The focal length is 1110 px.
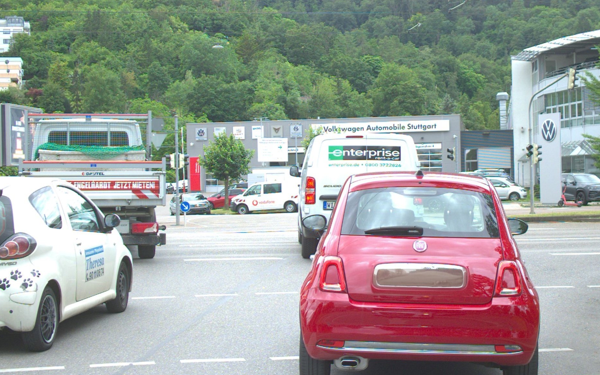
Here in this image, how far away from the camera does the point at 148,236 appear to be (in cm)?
1597

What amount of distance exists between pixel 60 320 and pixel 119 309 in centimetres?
172

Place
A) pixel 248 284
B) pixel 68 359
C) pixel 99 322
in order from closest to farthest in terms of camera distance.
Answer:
pixel 68 359
pixel 99 322
pixel 248 284

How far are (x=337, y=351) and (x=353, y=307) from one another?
0.29 metres

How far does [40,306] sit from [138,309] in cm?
311

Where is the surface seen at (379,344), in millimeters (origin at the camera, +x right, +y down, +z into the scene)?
(487, 961, 6829)

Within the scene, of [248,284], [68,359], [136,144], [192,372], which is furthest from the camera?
[136,144]

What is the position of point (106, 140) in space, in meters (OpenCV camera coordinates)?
(-3.22, -0.77, 18.44)

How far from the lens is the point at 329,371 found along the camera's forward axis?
6.98m

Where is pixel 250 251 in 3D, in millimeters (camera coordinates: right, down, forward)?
(-842, 1099, 19053)

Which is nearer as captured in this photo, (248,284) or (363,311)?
(363,311)

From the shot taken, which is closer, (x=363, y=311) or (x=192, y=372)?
(x=363, y=311)

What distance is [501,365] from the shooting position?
6762mm

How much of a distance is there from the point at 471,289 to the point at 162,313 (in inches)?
211

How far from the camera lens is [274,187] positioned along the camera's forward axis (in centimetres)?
6789

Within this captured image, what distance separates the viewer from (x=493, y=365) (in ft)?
22.3

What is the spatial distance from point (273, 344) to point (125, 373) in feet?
5.90

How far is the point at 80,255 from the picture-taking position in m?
9.76

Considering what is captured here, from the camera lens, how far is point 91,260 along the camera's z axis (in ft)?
33.0

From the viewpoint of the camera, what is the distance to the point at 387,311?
6.89 m

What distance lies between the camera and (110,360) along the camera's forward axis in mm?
8841

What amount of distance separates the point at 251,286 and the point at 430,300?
711cm

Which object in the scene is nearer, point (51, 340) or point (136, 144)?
point (51, 340)
